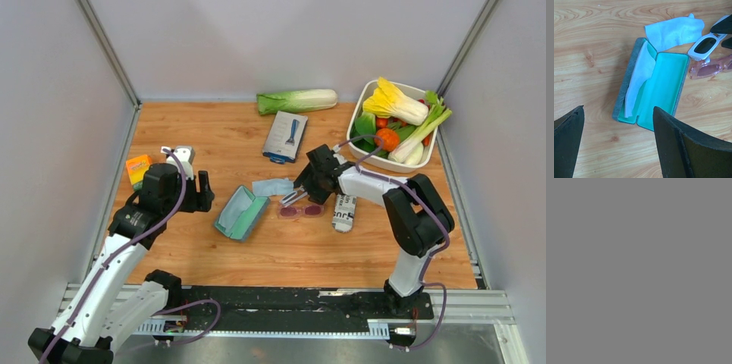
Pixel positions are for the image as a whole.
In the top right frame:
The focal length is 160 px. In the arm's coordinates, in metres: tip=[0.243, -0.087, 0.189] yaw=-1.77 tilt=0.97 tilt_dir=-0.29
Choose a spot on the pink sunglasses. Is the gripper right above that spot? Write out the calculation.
Pink sunglasses: pixel (719, 66)
Going straight down, the gripper lands at: (605, 105)
Error right in the picture ≈ 0.243 m
Error up in the picture ≈ 0.087 m
Picture right, in the arm's axes = (cos(yaw), sin(yaw)) = (cos(-1.77), sin(-1.77)) = (-0.198, -0.980)
Picture up, in the arm's axes = (-sin(yaw), cos(yaw)) = (0.980, -0.198)
Move = error right * picture right + error up * picture up = 0.243 * (-0.198, -0.980) + 0.087 * (0.980, -0.198) = (0.037, -0.255) m
Goal = tip + move = (0.243, -0.087) + (0.037, -0.255) = (0.280, -0.342) m
Distance to move = sqrt(0.037^2 + (-0.255)^2) = 0.258 m
Lined up (within 0.02 m)? 0.258 >= 0.02, so no
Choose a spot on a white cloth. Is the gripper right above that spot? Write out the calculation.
White cloth: pixel (637, 78)
Going straight down, the gripper lands at: (605, 105)
Error right in the picture ≈ 0.055 m
Error up in the picture ≈ 0.051 m
Picture right, in the arm's axes = (cos(yaw), sin(yaw)) = (cos(-1.77), sin(-1.77)) = (-0.198, -0.980)
Picture up, in the arm's axes = (-sin(yaw), cos(yaw)) = (0.980, -0.198)
Move = error right * picture right + error up * picture up = 0.055 * (-0.198, -0.980) + 0.051 * (0.980, -0.198) = (0.039, -0.064) m
Goal = tip + move = (0.243, -0.087) + (0.039, -0.064) = (0.282, -0.151) m
Distance to move = sqrt(0.039^2 + (-0.064)^2) = 0.075 m
Lined up (within 0.02 m)? 0.075 >= 0.02, so no
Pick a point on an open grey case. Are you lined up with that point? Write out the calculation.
Open grey case: pixel (661, 89)
Going straight down, the gripper lands at: (605, 105)
Error right in the picture ≈ 0.109 m
Error up in the picture ≈ 0.033 m
Picture right, in the arm's axes = (cos(yaw), sin(yaw)) = (cos(-1.77), sin(-1.77)) = (-0.198, -0.980)
Picture up, in the arm's axes = (-sin(yaw), cos(yaw)) = (0.980, -0.198)
Move = error right * picture right + error up * picture up = 0.109 * (-0.198, -0.980) + 0.033 * (0.980, -0.198) = (0.011, -0.113) m
Goal = tip + move = (0.243, -0.087) + (0.011, -0.113) = (0.254, -0.200) m
Distance to move = sqrt(0.011^2 + (-0.113)^2) = 0.114 m
Lined up (within 0.02 m)? 0.114 >= 0.02, so no
